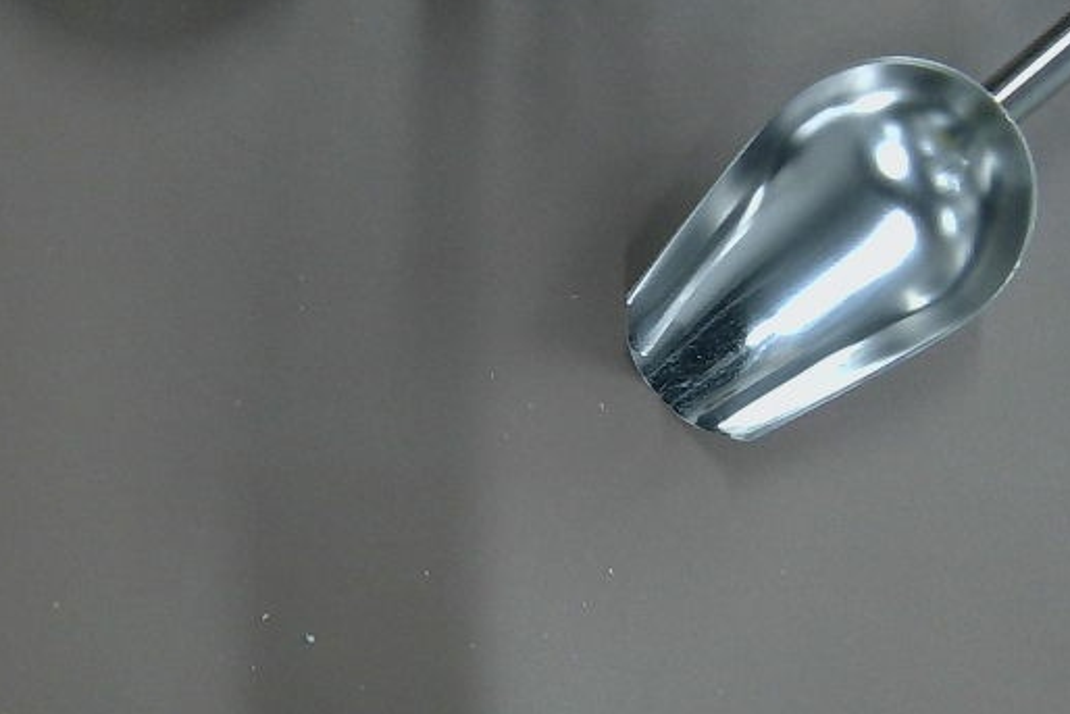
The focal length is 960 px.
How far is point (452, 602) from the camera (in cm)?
37.2
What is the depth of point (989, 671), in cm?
36.7
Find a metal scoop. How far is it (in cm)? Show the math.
Location: (869, 219)
Endpoints: (881, 60), (1002, 286)
Span in the image = sqrt((1002 - 881)^2 + (286 - 60)^2) = 256 px
Real span: about 8.9 cm
Distance = focal length * real span / span in the image = 960 * 8.9 / 256 = 33.4 cm
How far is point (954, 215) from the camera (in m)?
0.345
